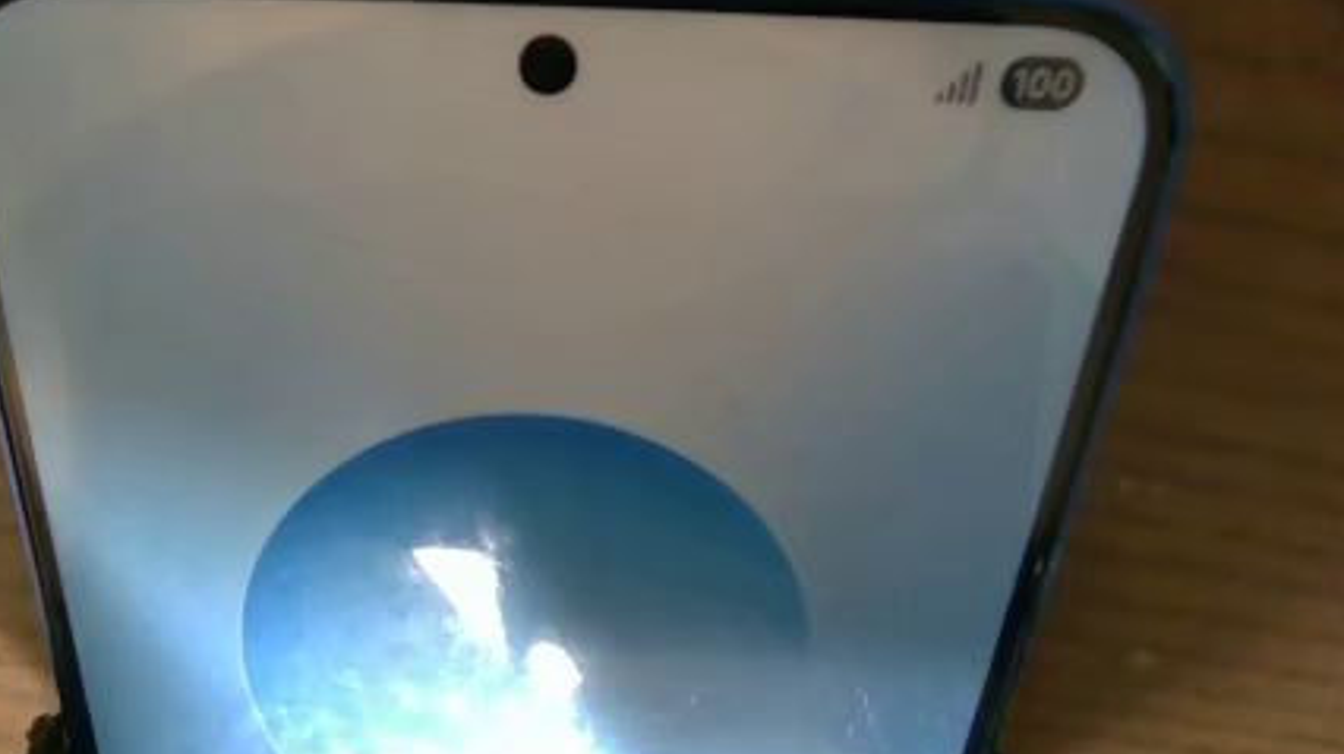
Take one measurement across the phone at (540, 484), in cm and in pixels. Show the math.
Real size ≈ 7.8 cm
Opposite edges: (14, 484), (1074, 484)
Apparent size = 1074 - 14 = 1060 px
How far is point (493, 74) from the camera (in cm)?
6.3
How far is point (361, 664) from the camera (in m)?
0.082
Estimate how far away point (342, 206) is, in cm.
6.7
